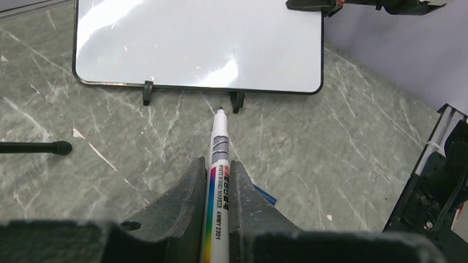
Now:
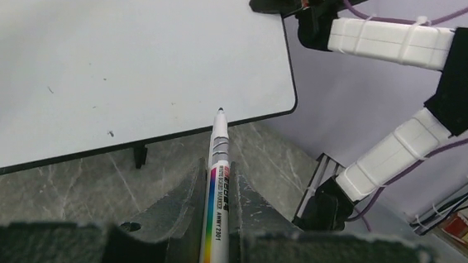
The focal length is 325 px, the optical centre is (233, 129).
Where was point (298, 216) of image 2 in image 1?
[417, 173]
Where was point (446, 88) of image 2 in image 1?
moved
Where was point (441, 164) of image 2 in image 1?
out of view
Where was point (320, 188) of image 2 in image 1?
[452, 138]
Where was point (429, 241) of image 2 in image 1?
out of view
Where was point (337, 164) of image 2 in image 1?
[465, 118]
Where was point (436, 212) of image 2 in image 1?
out of view
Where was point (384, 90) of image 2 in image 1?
out of view
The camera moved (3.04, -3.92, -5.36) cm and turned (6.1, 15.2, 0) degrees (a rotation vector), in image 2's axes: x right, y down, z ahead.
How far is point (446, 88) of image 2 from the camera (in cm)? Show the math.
Match in image 1: it moved, so can't triangulate
Depth by eye ≈ 41.4 cm
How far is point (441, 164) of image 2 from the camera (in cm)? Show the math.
Match in image 1: out of view, so can't triangulate
Depth by eye ≈ 77.7 cm
